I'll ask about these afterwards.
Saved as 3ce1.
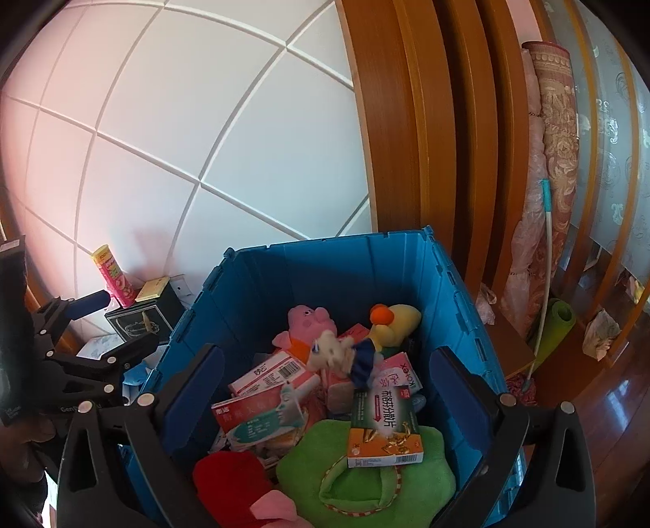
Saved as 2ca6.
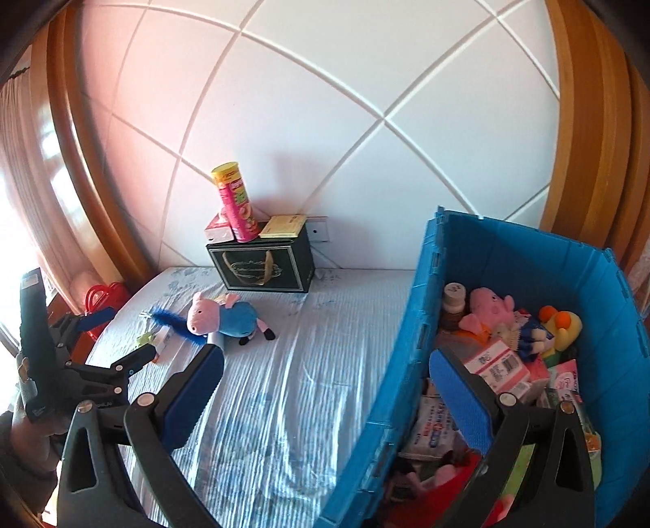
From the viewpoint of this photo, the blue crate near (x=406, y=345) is 222 mm away.
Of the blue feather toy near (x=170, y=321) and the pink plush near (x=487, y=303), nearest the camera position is the pink plush.
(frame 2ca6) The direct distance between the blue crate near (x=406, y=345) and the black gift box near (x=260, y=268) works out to 531 mm.
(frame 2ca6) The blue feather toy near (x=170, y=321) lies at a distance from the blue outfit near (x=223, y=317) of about 262 mm.
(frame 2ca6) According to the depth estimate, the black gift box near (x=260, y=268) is 680 mm from the camera.
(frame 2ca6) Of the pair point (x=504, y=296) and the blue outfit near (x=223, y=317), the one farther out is the blue outfit near (x=223, y=317).
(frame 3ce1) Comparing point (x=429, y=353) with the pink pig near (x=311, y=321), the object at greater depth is the pink pig near (x=311, y=321).
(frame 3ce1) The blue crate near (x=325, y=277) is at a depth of 507 mm.
